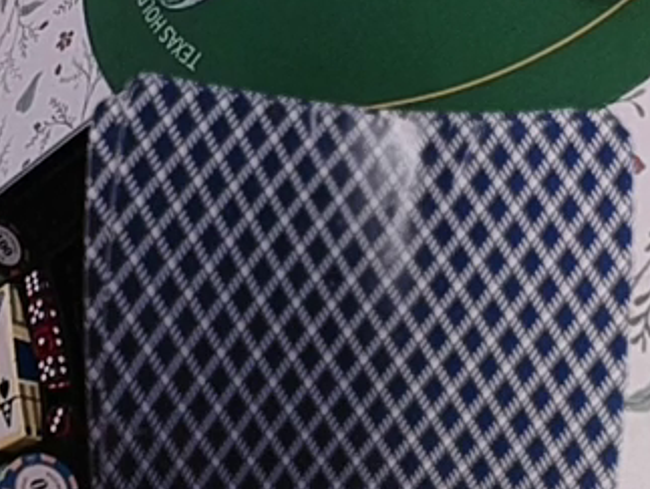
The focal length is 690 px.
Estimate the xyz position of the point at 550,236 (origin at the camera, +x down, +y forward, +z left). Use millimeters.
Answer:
(-1, 69, -23)

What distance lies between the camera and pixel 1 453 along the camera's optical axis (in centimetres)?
32.8

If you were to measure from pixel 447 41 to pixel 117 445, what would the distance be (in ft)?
0.889

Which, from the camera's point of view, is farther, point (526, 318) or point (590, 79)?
point (590, 79)

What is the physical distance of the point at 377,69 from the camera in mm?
315

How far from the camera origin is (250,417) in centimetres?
6.9

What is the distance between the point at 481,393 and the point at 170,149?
0.040 meters

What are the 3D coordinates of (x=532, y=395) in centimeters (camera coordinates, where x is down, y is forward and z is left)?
(1.6, 6.7, -2.1)

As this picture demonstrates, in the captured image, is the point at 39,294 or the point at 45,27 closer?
the point at 39,294

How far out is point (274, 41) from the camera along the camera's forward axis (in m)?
0.348

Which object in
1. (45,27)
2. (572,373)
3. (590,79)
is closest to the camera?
(572,373)

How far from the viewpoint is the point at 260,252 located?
2.69 inches

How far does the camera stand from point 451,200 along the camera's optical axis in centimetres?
6.8

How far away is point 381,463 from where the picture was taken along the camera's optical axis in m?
0.067

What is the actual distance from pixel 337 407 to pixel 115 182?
1.26 inches

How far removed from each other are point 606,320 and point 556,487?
1.8 centimetres

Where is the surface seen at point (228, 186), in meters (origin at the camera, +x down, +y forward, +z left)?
(-0.006, 0.069, 0.010)

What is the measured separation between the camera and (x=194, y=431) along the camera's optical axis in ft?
0.226

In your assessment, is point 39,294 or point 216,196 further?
point 39,294

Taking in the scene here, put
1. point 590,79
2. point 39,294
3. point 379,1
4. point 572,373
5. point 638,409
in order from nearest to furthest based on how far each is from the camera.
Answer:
1. point 572,373
2. point 638,409
3. point 590,79
4. point 379,1
5. point 39,294

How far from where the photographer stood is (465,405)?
6.7 cm

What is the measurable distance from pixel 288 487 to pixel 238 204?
0.030 m
